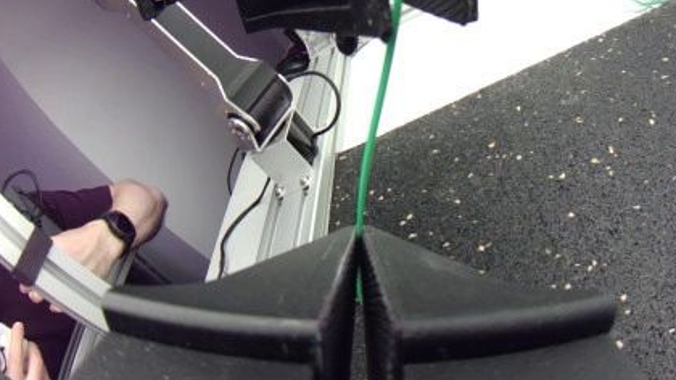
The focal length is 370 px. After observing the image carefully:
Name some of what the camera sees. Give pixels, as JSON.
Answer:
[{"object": "strap", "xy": [379, 108]}]

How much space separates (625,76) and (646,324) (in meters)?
0.244

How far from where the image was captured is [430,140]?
1.291 feet

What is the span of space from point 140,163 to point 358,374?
4.836ft

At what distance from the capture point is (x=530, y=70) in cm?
35.8

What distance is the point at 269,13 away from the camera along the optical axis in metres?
0.108

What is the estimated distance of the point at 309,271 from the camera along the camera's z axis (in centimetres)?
6.6

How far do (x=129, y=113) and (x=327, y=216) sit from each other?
1.425m

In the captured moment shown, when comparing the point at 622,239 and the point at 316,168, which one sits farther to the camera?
the point at 316,168

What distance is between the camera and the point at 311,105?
58.2 cm

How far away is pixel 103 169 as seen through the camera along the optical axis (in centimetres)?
126.7

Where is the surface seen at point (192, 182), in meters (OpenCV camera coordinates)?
(-0.695, -0.019, 1.655)

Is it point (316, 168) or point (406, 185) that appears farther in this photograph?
point (316, 168)

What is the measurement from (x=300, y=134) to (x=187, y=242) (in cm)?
127.9

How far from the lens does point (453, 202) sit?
323 mm

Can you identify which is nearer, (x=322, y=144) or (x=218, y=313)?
(x=218, y=313)

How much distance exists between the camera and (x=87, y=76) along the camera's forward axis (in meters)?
1.265

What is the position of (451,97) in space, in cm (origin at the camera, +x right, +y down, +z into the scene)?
(14.2, -11.4, 43.2)
